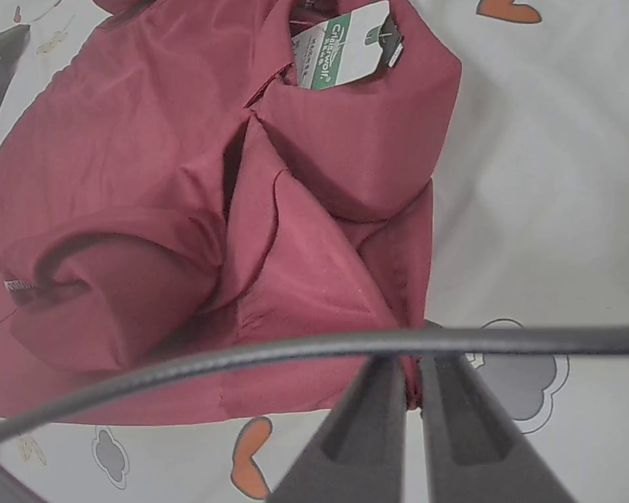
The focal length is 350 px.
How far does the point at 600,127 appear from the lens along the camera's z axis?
0.11 metres

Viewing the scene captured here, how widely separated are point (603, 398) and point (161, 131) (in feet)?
0.95

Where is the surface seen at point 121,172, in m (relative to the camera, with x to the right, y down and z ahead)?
(-0.145, -0.050, 0.247)

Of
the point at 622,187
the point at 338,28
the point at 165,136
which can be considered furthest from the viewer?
the point at 165,136

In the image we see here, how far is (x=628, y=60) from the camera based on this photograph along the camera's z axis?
4.12 inches

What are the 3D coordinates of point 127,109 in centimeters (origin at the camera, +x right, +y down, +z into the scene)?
(-15.4, -10.0, 25.4)

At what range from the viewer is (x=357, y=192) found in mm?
138

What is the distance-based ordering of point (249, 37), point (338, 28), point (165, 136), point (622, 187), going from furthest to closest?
point (165, 136) → point (249, 37) → point (338, 28) → point (622, 187)

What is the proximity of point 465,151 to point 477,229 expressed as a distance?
3.7 centimetres

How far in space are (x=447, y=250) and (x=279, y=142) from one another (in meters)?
0.09

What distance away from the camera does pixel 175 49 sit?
0.23m

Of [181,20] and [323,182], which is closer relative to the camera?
[323,182]

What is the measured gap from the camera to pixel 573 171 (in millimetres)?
119

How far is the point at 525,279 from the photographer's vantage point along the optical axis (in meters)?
0.13

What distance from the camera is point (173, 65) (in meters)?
0.23

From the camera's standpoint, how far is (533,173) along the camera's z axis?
0.13 m

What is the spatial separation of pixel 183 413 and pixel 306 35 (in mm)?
217

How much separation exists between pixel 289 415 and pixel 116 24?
1.249ft

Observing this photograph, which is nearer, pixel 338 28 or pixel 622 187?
pixel 622 187

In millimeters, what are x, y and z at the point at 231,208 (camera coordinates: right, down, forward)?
(-42, -20, 177)

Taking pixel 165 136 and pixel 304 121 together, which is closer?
pixel 304 121

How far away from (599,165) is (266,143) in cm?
15.4

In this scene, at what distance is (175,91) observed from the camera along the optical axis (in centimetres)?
23.0
